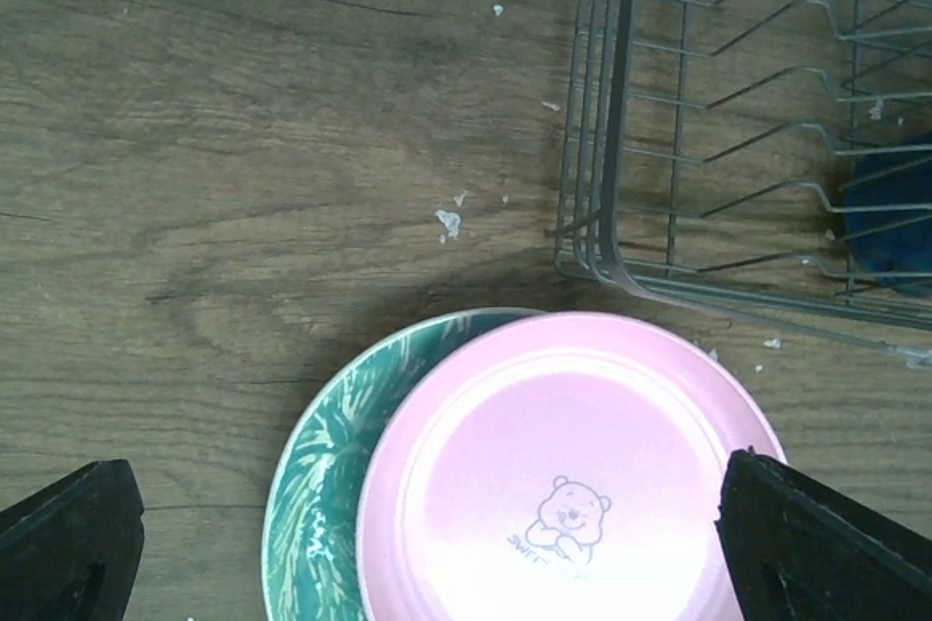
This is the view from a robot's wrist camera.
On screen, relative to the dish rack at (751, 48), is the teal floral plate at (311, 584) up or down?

Down

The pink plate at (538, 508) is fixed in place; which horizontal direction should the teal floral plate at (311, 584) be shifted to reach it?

Right

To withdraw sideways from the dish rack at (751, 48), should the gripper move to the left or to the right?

Left

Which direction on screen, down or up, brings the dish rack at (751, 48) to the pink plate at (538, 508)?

Down

